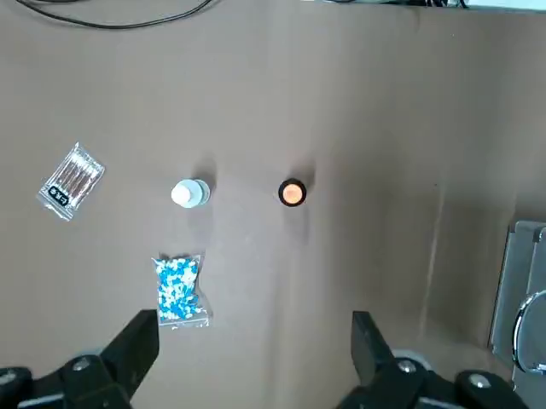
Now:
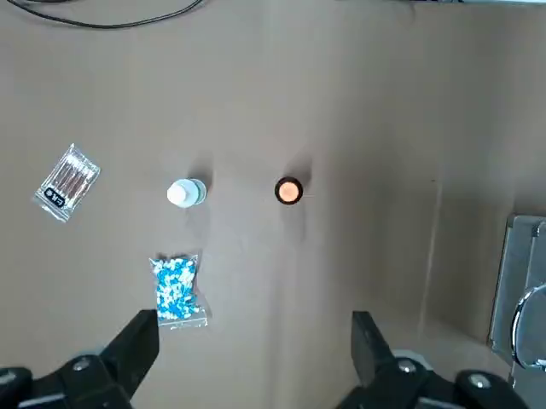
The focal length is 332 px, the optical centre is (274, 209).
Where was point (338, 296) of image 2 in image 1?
[339, 298]
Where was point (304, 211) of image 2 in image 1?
[307, 213]
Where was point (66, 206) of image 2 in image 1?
[70, 205]
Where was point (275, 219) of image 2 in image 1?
[277, 220]
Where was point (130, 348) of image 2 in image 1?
on the gripper
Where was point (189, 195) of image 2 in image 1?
[193, 195]
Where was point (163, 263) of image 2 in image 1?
[165, 263]
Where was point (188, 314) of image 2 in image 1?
[189, 315]
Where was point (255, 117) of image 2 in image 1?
[259, 118]
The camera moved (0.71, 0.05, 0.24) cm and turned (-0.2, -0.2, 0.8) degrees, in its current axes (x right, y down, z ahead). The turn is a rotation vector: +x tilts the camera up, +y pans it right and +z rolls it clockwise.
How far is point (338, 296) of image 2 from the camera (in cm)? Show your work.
Same point in image 1: (339, 298)
Lens distortion: small
Corrected for the turn = (339, 298) rotated by (0.2, 0.2, -0.8) degrees = (341, 296)
Disparity in x = 341 − 338 = 3 px, too small to triangulate
Depth ≈ 59.9 cm
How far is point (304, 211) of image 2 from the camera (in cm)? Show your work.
Same point in image 1: (307, 213)
Lens distortion: small
Corrected for the turn = (307, 213) rotated by (0.2, 0.2, -0.8) degrees = (308, 211)
Disparity in x = 308 − 304 = 4 px, too small to triangulate
Depth ≈ 59.0 cm
